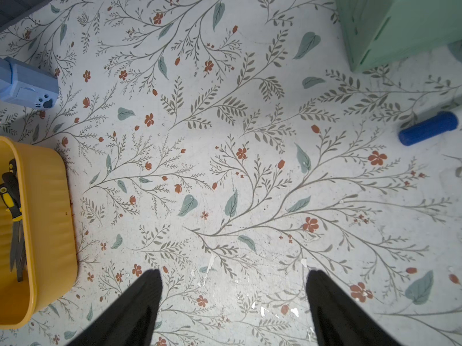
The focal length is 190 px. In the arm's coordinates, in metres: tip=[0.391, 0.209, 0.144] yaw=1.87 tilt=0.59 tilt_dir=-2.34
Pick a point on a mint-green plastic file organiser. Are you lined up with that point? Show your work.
Mint-green plastic file organiser: pixel (389, 29)
Spot straight below the gripper: (273, 222)
Offset right in the picture ≈ 0.092 m
Offset up in the picture ≈ 0.150 m
Picture right, in the arm's axes = (cos(yaw), sin(yaw)) = (cos(1.87), sin(1.87)) = (-0.295, 0.956)
Picture up, in the arm's axes = (-sin(yaw), cos(yaw)) = (-0.956, -0.295)
Move = offset right * picture right + offset up * picture up = 0.092 * (-0.295, 0.956) + 0.150 * (-0.956, -0.295) = (-0.171, 0.044) m
Target = tip + move = (0.391, 0.209) + (-0.171, 0.044) = (0.220, 0.253) m
Distance to move = sqrt((-0.171)^2 + 0.044^2) = 0.177 m
Lined up (within 0.02 m)? 0.177 >= 0.02, so no
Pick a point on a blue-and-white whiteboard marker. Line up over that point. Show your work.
Blue-and-white whiteboard marker: pixel (412, 136)
Spot straight below the gripper: (273, 222)
Offset right in the picture ≈ 0.128 m
Offset up in the picture ≈ 0.085 m
Picture right, in the arm's axes = (cos(yaw), sin(yaw)) = (cos(1.87), sin(1.87)) = (-0.295, 0.956)
Picture up, in the arm's axes = (-sin(yaw), cos(yaw)) = (-0.956, -0.295)
Move = offset right * picture right + offset up * picture up = 0.128 * (-0.295, 0.956) + 0.085 * (-0.956, -0.295) = (-0.119, 0.097) m
Target = tip + move = (0.391, 0.209) + (-0.119, 0.097) = (0.272, 0.306) m
Distance to move = sqrt((-0.119)^2 + 0.097^2) = 0.154 m
Lined up before the move (within 0.02 m)? 0.154 >= 0.02, so no
